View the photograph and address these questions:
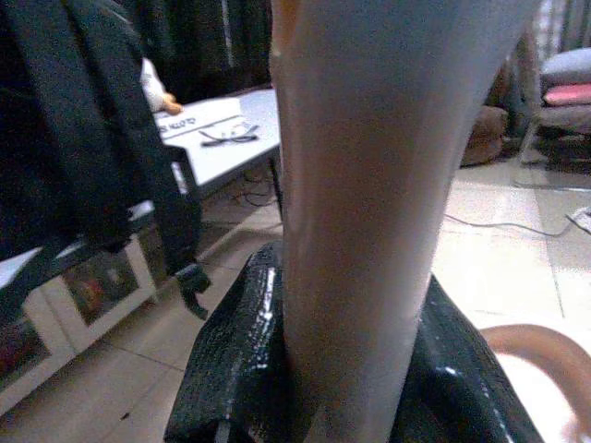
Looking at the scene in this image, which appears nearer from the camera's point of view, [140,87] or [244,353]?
[244,353]

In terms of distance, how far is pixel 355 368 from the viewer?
55 mm

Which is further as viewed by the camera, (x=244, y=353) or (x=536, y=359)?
(x=536, y=359)

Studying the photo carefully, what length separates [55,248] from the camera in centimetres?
42.1

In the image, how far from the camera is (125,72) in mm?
392

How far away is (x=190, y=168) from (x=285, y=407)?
51.5cm

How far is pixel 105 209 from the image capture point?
40.1 cm

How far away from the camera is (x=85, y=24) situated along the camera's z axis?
358 mm

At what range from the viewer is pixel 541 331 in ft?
1.69

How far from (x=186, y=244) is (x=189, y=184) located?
0.11 m

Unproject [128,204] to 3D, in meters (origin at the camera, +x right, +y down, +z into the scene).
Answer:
(-0.200, -0.021, 0.442)

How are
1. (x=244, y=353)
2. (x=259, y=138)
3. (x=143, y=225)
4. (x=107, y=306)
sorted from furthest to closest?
(x=107, y=306) → (x=259, y=138) → (x=143, y=225) → (x=244, y=353)

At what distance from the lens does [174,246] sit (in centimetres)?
44.9

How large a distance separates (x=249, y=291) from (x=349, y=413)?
2.5cm

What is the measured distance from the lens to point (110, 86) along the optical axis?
38.1 centimetres

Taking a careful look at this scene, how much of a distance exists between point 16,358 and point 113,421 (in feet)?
0.96

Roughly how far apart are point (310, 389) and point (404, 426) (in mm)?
21

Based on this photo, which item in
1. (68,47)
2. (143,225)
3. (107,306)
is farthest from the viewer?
(107,306)

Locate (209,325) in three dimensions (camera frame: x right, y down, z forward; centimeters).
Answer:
(-1.6, 1.9, 6.9)

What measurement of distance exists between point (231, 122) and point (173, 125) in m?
0.14

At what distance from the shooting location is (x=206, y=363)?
5.8cm

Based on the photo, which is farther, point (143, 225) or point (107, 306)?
point (107, 306)

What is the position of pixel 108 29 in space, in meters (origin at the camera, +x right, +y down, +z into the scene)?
(-0.192, -0.194, 0.377)
